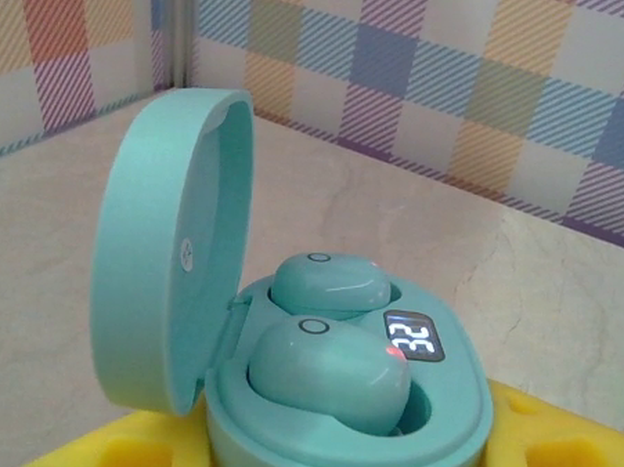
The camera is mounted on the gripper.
(1) Of the spot at pixel 212,205 and the spot at pixel 295,163, which one is farther from the camera?
a: the spot at pixel 212,205
b: the spot at pixel 295,163
Solution: b
(2) Please report the distance between the lens and the spot at pixel 446,31.
a: 129 cm
b: 69 cm
Solution: b
(3) Is the spot at pixel 280,2 further away from the camera than the spot at pixel 356,373?
a: Yes
b: No
Solution: a
(4) From the viewpoint of this shot, is the spot at pixel 497,347 under 110 cm away?
a: No
b: Yes
Solution: b
(5) Give an estimate of the distance between the spot at pixel 356,373 and the spot at pixel 212,205.
a: 4 cm
b: 2 cm
Solution: a
(6) Camera-to-spot at pixel 597,212 range?
a: 71 cm
b: 18 cm
c: 45 cm
d: 29 cm
Solution: a
(7) Can you estimate how far the spot at pixel 280,2 is from the spot at pixel 295,163?
a: 25 cm
b: 54 cm
Solution: a
(8) what's the real distance the spot at pixel 497,347 to the spot at pixel 446,31
a: 19 cm
b: 42 cm
c: 63 cm
d: 28 cm
Solution: b
